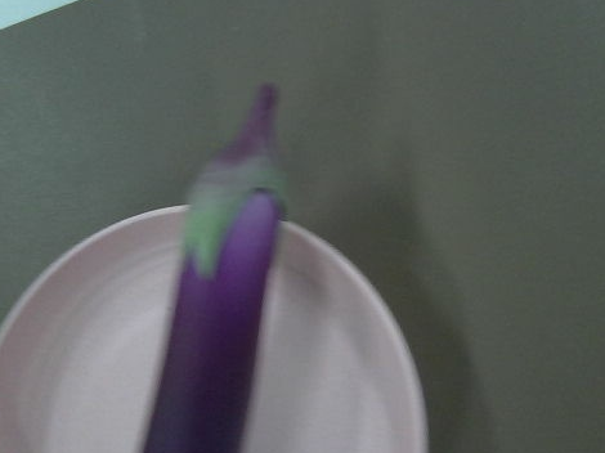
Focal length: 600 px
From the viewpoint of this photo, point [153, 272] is 28 centimetres away.
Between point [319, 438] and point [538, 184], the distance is 14 centimetres.
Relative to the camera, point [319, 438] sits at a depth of 25 centimetres.
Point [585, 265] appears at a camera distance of 24 centimetres.
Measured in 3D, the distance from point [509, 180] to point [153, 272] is 16 centimetres.
